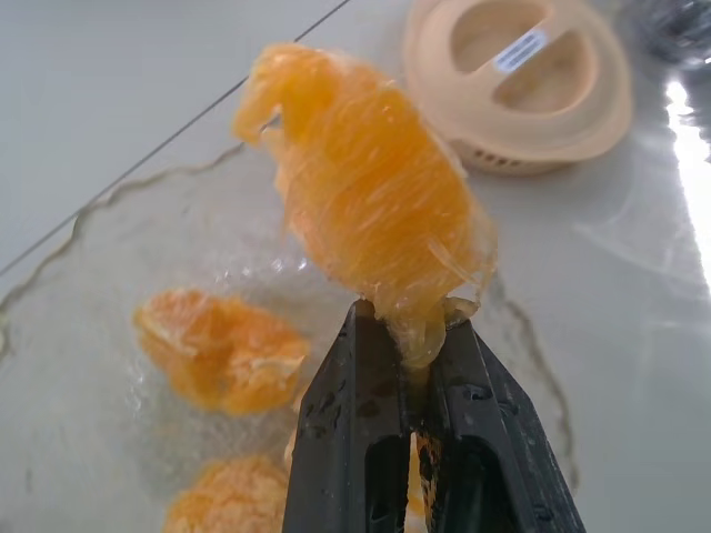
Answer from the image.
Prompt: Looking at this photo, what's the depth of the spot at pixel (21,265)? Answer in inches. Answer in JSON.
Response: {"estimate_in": 8.0}

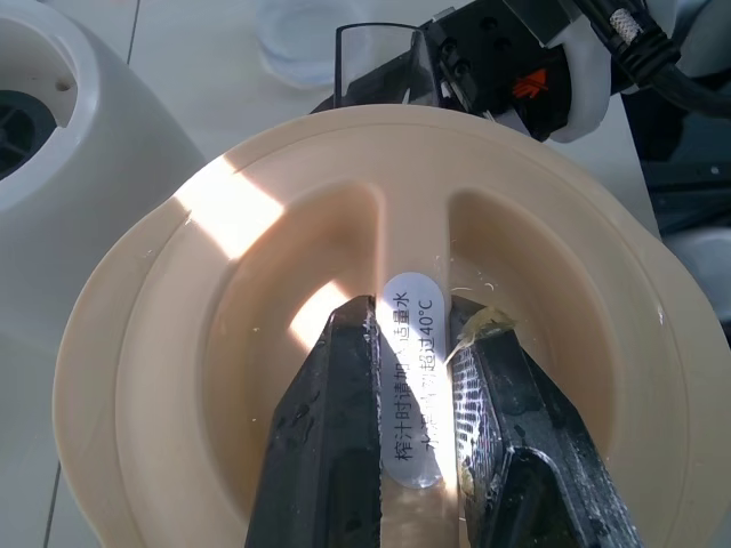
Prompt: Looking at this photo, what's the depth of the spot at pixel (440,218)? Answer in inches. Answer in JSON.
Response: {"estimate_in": 4.2}

